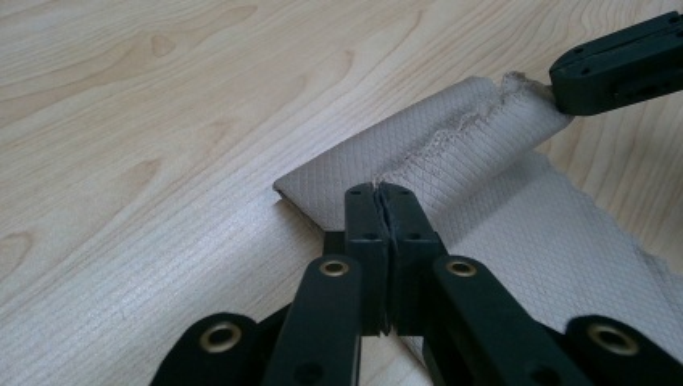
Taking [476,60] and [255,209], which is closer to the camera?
[255,209]

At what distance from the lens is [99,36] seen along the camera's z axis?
0.17 m

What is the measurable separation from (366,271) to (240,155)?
0.326 feet

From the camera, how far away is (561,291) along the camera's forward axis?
144mm

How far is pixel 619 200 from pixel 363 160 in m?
0.15

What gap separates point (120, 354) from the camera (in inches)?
4.57

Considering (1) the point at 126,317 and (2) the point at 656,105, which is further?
(2) the point at 656,105

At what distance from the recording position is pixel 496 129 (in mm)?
126

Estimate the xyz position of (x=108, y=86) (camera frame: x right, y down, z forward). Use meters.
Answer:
(-0.109, -0.050, 0.162)

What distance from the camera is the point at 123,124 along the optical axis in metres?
0.15

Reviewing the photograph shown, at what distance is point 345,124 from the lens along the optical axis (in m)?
0.17

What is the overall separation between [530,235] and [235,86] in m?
0.16

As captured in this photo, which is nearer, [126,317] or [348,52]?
[126,317]

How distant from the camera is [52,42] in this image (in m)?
0.17

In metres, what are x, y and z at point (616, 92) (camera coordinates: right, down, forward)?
(0.100, -0.037, 0.126)

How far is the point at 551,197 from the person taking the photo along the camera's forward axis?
0.17m

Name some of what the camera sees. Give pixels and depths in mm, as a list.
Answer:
- cloth (451,145): 119 mm

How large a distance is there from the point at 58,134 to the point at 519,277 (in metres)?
0.20
